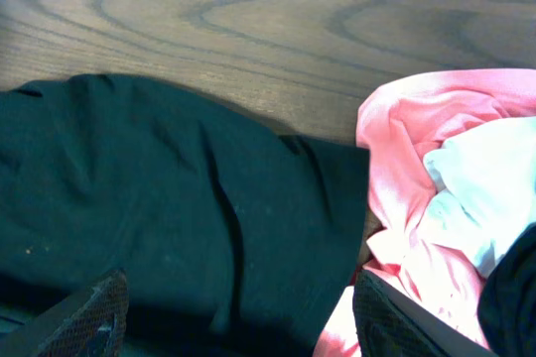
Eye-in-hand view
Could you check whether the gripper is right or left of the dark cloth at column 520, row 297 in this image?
left
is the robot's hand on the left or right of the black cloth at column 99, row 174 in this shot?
right
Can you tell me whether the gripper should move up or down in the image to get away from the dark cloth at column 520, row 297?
up
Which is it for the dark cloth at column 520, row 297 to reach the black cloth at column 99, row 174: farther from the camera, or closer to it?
farther
